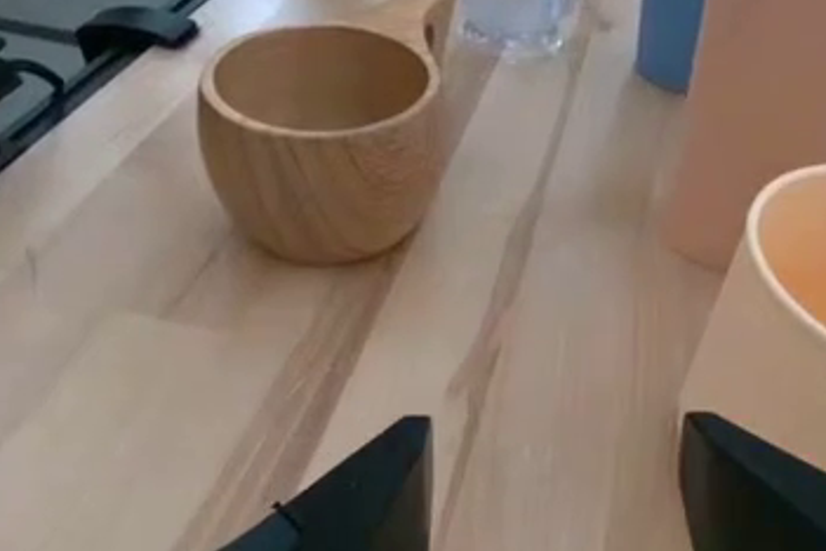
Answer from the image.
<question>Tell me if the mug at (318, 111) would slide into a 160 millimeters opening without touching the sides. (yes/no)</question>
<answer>yes</answer>
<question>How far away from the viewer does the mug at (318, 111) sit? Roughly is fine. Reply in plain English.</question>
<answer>About 325 millimeters from the camera.</answer>
